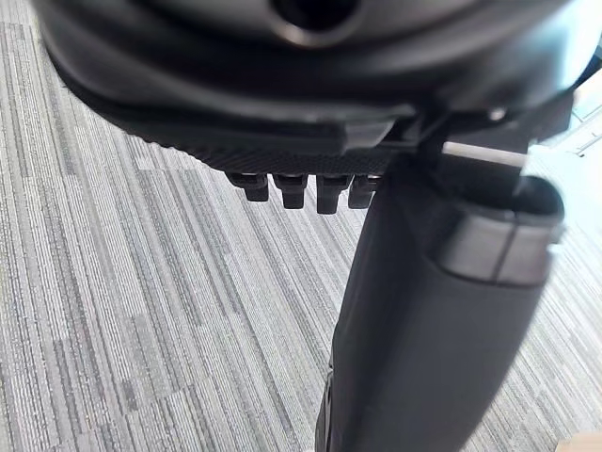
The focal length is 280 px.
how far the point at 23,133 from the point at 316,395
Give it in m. 0.788
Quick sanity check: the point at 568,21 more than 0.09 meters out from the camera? no
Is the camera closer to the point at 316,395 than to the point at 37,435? no
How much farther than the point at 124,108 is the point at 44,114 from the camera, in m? 0.540
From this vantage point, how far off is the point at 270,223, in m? 0.736
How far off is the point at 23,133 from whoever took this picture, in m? 0.551
